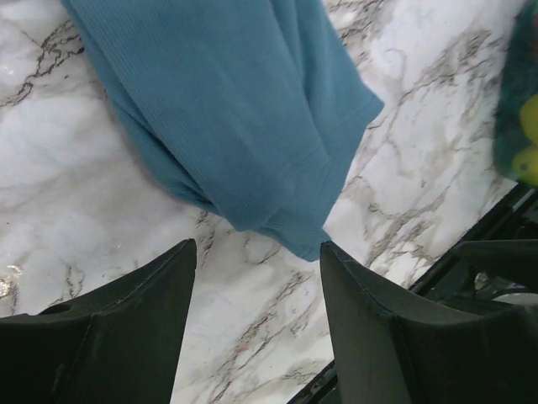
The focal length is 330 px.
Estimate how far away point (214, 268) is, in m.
0.211
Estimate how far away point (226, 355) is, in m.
0.237
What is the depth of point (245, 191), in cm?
17.7
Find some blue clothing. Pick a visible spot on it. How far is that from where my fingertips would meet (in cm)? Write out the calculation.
Where the fingertips would meet: at (257, 247), depth ≈ 14.9 cm
Blue clothing: at (245, 107), depth ≈ 17.2 cm
Ahead = object depth - fingertip depth = 17.2 - 14.9 = 2.3 cm
Right of the fingertips ≈ -0.7 cm
Down from the fingertips ≈ -7.0 cm
Distance = √(ahead² + right² + down²) = √(2.3² + (-0.7)² + (-7.0)²) = 7.4 cm
